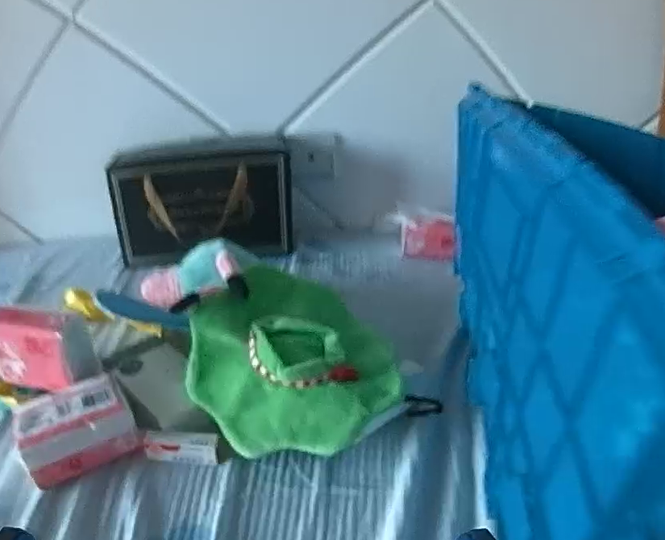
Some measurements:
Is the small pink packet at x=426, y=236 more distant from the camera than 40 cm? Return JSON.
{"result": true}

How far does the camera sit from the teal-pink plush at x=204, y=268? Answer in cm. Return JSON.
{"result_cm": 51.6}

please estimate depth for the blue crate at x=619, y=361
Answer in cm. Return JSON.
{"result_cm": 16.8}

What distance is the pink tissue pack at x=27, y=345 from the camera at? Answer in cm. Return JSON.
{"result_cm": 43.1}

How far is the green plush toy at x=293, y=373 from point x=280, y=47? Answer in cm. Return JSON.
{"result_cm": 55.2}

